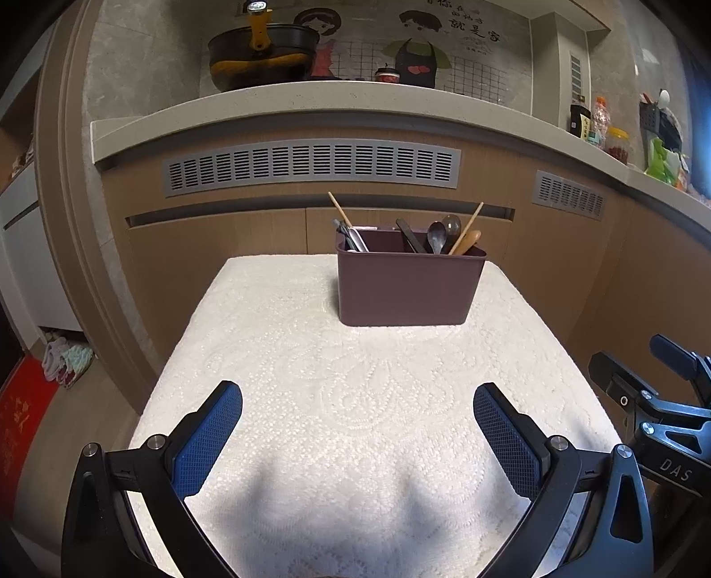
Say the depth of the wooden spoon at (470, 238). Answer in a sentence.
The image puts the wooden spoon at (470, 238) at a depth of 0.342 m.
What's the camera's distance to the spot at (206, 119)? Answer in a sentence.
Relative to the camera, the spot at (206, 119) sits at a depth of 0.362 m.
Can you tell how far the spot at (383, 343) is from the camera? Answer in a sentence.
The distance from the camera to the spot at (383, 343) is 0.324 m.
Looking at this photo, what's the depth of the spot at (317, 175)? Answer in a sentence.
In this image, the depth of the spot at (317, 175) is roughly 0.462 m.
From where the camera is, is the spot at (566, 280) the more distant one compared to the spot at (419, 234)?
yes
